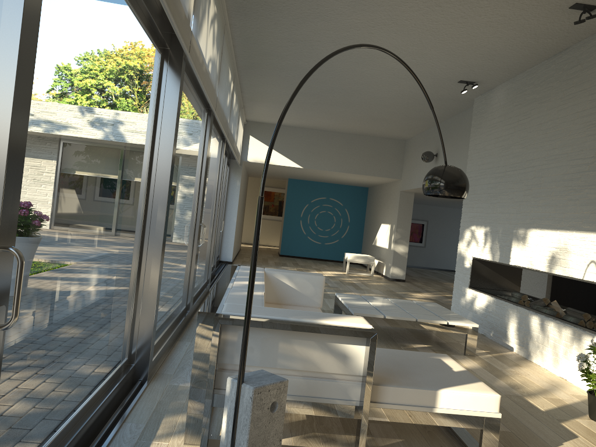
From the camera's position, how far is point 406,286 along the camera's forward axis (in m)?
10.4

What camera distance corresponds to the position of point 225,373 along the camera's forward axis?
2482 millimetres

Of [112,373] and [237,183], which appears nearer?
[112,373]

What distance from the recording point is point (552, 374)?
4592 millimetres

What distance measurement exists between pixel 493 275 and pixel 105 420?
17.6 ft

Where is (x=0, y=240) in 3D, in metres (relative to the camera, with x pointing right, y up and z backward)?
(-0.80, -0.06, -1.38)

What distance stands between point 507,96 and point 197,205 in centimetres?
389

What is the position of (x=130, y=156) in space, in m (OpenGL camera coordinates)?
(-0.90, 0.32, -2.75)

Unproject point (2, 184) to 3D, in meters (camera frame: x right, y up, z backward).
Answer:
(-0.79, 0.09, -1.37)

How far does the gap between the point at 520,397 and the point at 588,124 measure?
95.7 inches

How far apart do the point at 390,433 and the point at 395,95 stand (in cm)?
556

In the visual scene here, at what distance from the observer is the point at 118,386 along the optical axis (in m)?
2.88

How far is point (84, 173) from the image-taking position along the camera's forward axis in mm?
2087

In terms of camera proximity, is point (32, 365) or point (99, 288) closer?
point (32, 365)

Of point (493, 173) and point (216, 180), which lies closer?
point (493, 173)

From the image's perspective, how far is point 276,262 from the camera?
12.6 metres

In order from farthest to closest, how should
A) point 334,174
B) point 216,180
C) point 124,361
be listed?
point 334,174 > point 216,180 > point 124,361

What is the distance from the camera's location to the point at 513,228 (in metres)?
5.65

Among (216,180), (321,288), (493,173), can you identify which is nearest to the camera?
(321,288)

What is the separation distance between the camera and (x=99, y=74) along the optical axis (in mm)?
2136

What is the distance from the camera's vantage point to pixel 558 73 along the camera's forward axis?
508cm

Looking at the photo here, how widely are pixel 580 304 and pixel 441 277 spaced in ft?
15.6

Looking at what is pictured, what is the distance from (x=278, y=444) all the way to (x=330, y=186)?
495 inches
